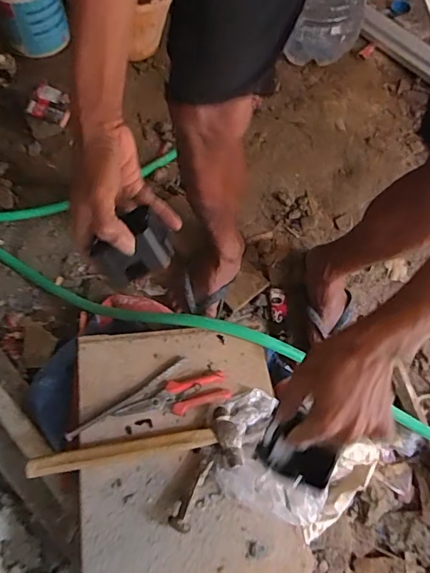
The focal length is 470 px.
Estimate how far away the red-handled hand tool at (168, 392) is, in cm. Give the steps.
Opposite edges: (115, 416), (223, 373)
True span across the line of sight ≈ 17.4 cm
Span in pixels = sqrt((223 - 115)^2 + (416 - 373)^2) = 116 px
Depth = focal length * true span / span in pixels = 470 * 17.4 / 116 = 70.5 cm
